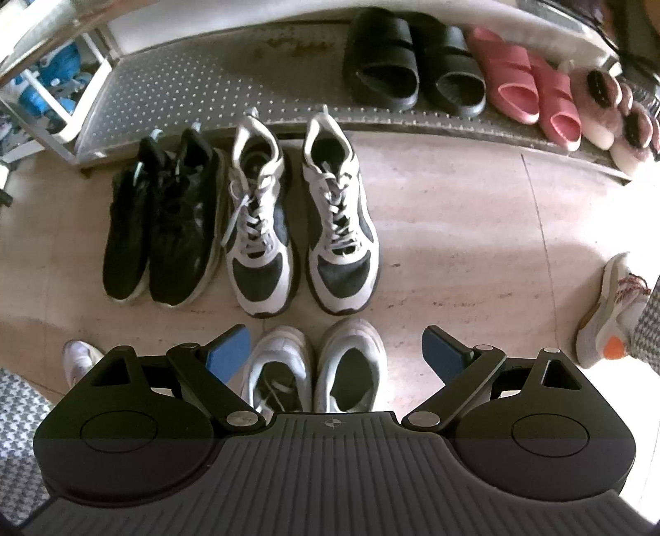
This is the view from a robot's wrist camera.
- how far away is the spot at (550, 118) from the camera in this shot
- 40.5 cm
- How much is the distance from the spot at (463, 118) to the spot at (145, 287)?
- 56.1 cm
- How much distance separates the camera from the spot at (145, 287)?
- 38.8 cm
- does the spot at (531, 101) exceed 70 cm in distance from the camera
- nope
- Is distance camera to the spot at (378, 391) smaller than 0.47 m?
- yep
